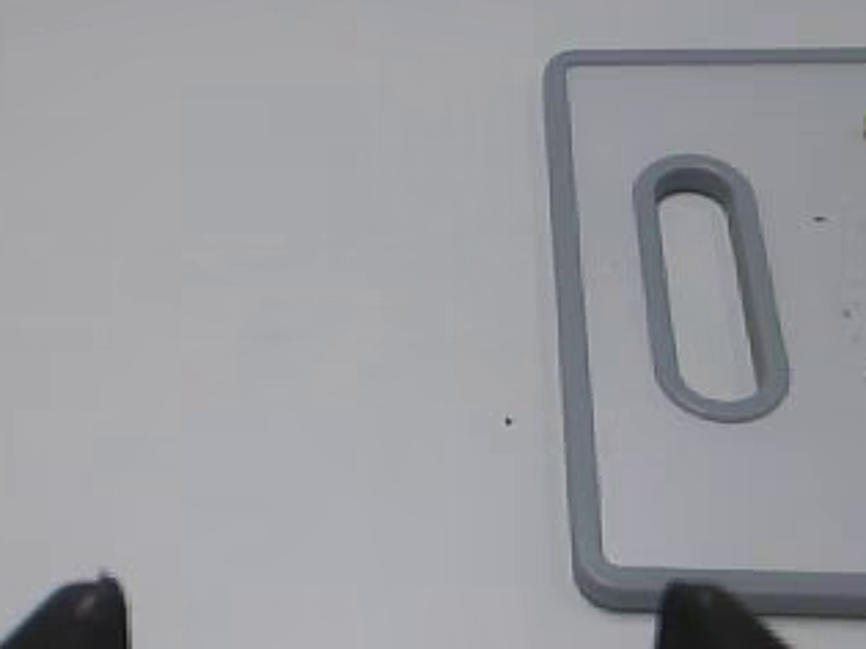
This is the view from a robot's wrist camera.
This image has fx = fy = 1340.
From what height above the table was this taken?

34.0 cm

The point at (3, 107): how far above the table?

0.0 cm

